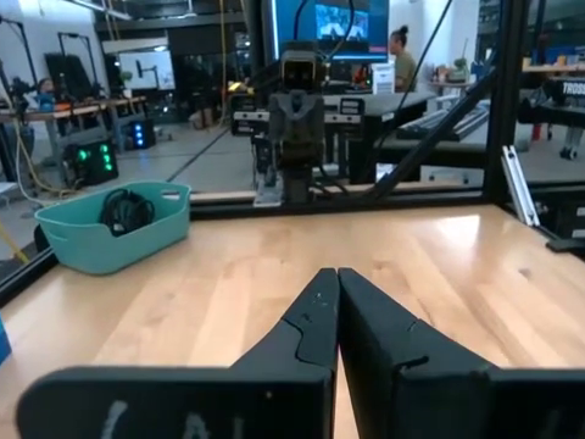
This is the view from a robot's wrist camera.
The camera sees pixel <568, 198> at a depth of 70.9 centimetres.
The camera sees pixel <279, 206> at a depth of 71.8 centimetres.
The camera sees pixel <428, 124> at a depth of 101.3 centimetres.
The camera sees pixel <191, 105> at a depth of 555.8 centimetres.
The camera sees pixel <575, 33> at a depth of 440.5 centimetres.
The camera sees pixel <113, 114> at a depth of 509.6 centimetres.
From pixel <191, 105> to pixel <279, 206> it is 527.5 centimetres.
